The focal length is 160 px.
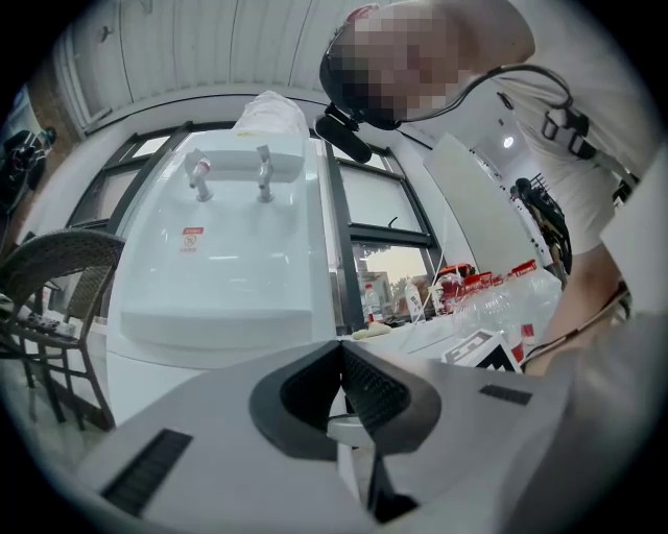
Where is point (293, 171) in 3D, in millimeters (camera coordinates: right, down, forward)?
(-86, -189, 280)

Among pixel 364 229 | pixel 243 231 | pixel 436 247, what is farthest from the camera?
pixel 436 247

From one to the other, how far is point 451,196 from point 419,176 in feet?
1.581

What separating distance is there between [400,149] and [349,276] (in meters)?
1.870

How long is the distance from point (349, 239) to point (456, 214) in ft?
3.122

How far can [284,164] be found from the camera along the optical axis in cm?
26.8

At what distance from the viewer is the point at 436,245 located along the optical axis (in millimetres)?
1267

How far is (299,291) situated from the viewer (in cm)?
18.9

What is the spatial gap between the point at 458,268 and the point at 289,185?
1.186 metres

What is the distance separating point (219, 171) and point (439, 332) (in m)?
0.920

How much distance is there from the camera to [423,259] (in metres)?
1.328

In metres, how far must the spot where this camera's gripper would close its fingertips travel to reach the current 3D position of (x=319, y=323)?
0.070

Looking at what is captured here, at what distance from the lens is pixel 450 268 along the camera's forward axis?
1033 mm

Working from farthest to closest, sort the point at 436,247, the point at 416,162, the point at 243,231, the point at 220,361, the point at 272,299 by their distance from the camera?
the point at 416,162 → the point at 436,247 → the point at 243,231 → the point at 272,299 → the point at 220,361

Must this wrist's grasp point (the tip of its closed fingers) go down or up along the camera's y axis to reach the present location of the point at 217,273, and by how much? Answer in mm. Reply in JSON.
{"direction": "up", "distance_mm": 44}

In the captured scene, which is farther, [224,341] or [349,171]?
[349,171]

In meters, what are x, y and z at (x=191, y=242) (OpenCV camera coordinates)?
(-0.209, -0.035, 0.177)

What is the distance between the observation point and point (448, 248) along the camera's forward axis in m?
1.175

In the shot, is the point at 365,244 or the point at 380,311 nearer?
the point at 380,311

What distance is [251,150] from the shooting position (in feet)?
0.774

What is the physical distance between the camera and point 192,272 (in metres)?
0.165

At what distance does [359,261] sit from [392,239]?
1.134ft

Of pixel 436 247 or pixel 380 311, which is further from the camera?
pixel 436 247

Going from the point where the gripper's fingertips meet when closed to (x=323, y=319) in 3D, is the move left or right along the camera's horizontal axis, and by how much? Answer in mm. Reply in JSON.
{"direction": "left", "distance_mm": 24}

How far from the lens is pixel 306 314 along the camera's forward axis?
0.168 metres

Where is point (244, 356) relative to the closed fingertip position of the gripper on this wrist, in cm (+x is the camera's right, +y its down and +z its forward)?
(-10.0, 3.6, 2.2)

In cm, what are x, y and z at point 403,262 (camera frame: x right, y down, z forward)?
(53.9, -3.5, 122.7)
